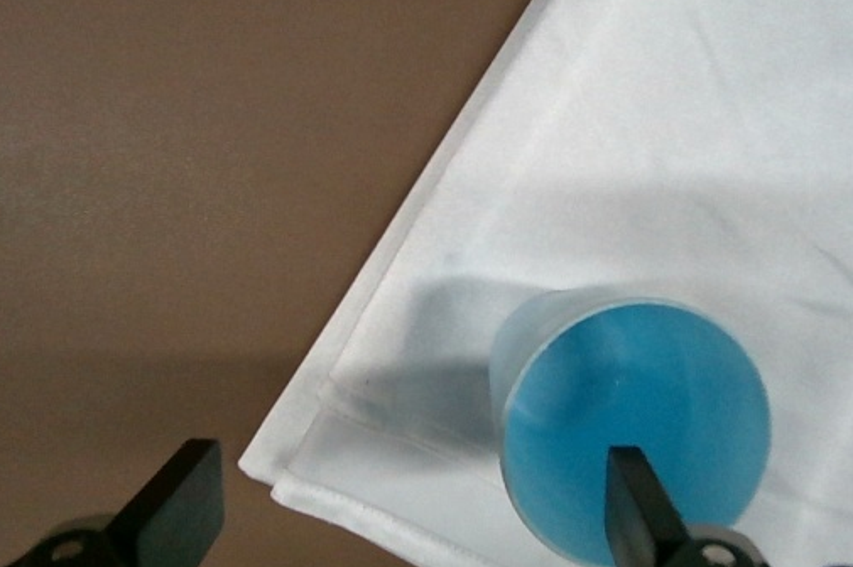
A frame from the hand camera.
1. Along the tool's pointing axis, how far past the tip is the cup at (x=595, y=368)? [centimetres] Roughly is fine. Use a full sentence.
The fingertips would come level with the cup at (x=595, y=368) after a forward move of 9 centimetres.
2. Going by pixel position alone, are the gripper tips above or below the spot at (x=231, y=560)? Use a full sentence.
The gripper tips appear above the spot at (x=231, y=560) in the picture.
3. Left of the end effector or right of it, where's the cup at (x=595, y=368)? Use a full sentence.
Measured against the claw, the cup at (x=595, y=368) lies right.
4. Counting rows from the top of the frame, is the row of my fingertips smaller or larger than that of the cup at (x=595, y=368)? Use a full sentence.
The row number is larger for the fingertips.
